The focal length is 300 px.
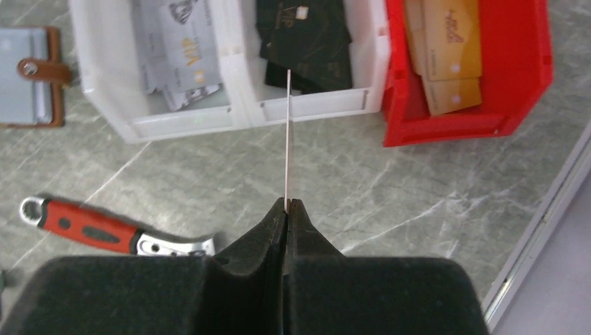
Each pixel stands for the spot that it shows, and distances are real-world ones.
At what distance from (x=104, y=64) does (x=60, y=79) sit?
0.090 m

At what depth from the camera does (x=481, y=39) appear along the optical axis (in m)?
0.294

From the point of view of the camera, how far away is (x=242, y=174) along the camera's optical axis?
31.8 centimetres

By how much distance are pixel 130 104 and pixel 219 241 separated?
16.2cm

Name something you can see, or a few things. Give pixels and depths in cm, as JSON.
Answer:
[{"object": "white bin", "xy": [240, 112], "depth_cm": 26.6}, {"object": "silver cards", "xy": [185, 42], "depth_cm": 29.8}, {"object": "red bin", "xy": [519, 90], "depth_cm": 25.3}]

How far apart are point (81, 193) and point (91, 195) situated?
0.038ft

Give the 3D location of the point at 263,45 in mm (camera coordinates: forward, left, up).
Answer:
(301, 38, 121)

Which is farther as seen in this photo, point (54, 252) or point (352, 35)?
point (54, 252)

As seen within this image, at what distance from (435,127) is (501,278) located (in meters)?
0.189

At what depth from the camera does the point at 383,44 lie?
230 millimetres

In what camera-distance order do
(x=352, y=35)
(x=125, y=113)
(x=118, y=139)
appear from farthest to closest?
(x=118, y=139) > (x=352, y=35) > (x=125, y=113)

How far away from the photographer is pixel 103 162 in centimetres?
32.1

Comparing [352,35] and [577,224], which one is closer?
[352,35]

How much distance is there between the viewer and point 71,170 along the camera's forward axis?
323 millimetres

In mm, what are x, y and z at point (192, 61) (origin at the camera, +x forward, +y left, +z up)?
(299, 108, 104)

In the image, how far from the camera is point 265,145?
316 millimetres

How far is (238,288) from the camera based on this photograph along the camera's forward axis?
44 mm

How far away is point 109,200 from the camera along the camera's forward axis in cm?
32.4
